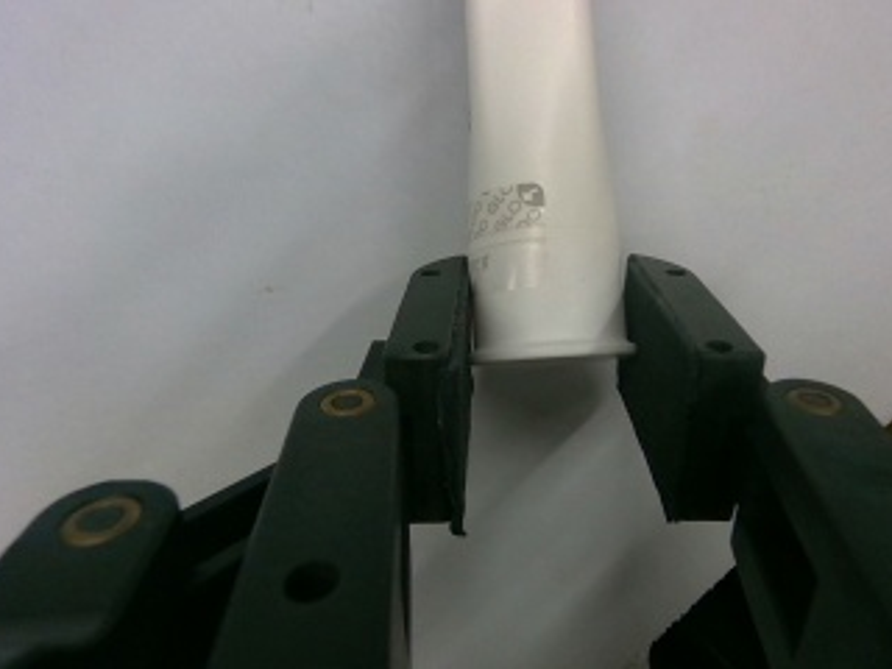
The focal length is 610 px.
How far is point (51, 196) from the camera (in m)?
0.110
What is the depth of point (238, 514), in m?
0.068
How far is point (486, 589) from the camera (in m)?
0.113
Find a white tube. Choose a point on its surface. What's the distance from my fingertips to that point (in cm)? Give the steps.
Where the fingertips would meet: at (562, 369), depth ≈ 11.2 cm
White tube: at (544, 257), depth ≈ 7.8 cm
Ahead = object depth − fingertip depth = 7.8 − 11.2 = -3.4 cm
Right of the fingertips ≈ -0.6 cm
Down from the fingertips ≈ -1.6 cm
Total distance = √(ahead² + right² + down²) = √((-3.4)² + (-0.6)² + (-1.6)²) = 3.8 cm
